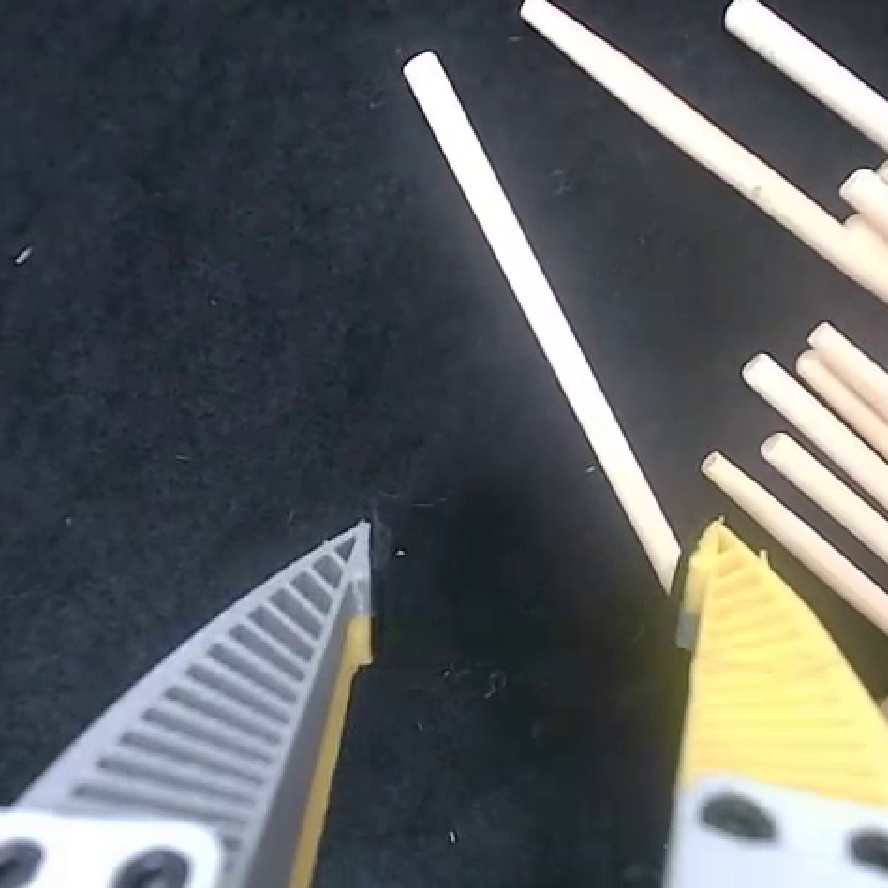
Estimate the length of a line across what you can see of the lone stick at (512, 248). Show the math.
True size: about 9.8 cm
Endpoints: (416, 56), (674, 572)
Size in the image = sqrt((674 - 416)^2 + (572 - 56)^2) = 577 px
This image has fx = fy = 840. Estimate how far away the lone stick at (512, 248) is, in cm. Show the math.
Distance from the camera = focal length * true size / size in the image = 840 * 9.8 / 577 = 14.3 cm
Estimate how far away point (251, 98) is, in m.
0.139
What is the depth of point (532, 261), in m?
0.144
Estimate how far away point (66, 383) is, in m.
0.141
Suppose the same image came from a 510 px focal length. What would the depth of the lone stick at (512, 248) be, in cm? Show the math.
Distance from the camera = focal length * true size / size in the image = 510 * 9.8 / 577 = 8.7 cm
